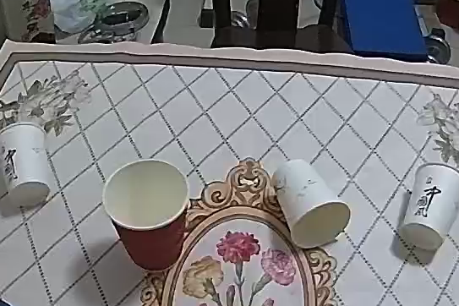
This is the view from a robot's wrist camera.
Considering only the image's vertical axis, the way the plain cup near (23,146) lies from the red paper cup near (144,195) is up.
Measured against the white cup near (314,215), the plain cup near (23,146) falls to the left in the image.
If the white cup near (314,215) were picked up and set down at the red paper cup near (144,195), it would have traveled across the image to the left.
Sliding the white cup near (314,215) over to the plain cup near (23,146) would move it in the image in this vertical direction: up.
